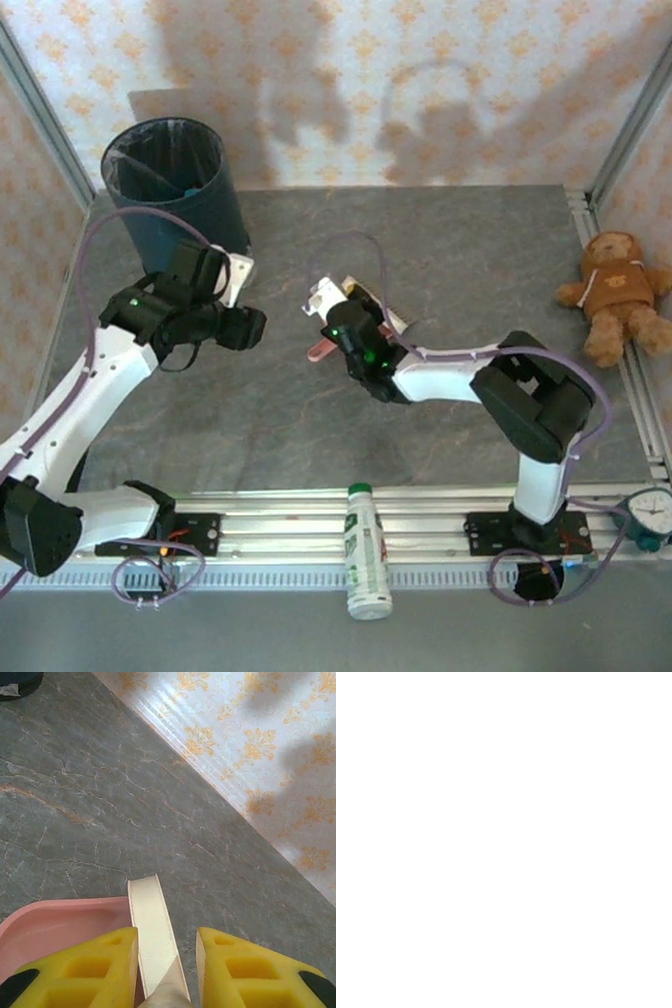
distance camera to the dustpan seen at (x=47, y=932) (cm):
18.3
the dustpan seen at (x=47, y=932) distance from point (x=331, y=909) (cm):
50.3
viewer distance to point (x=121, y=946) (cm):
7.7
viewer distance to point (x=302, y=899) (cm):
44.8
est. distance point (x=293, y=874) to point (x=121, y=946) (cm):
46.8
depth to point (x=331, y=909) (cm):
50.2
